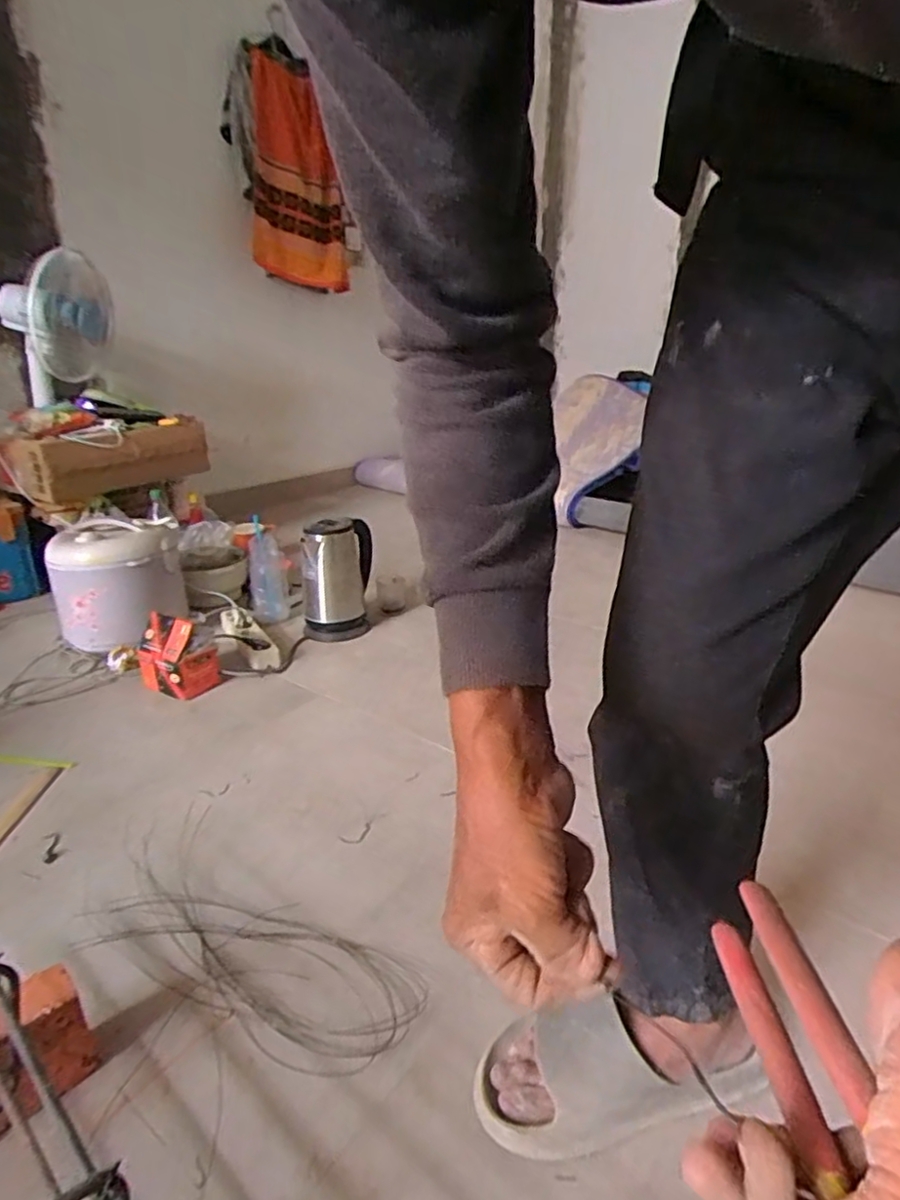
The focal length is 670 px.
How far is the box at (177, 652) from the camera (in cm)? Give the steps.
Opposite edges: (180, 617), (180, 700)
Actual size: about 16.1 cm
Size in the image = 700 - 617 = 83 px
Depth = focal length * actual size / size in the image = 670 * 16.1 / 83 = 130.0 cm
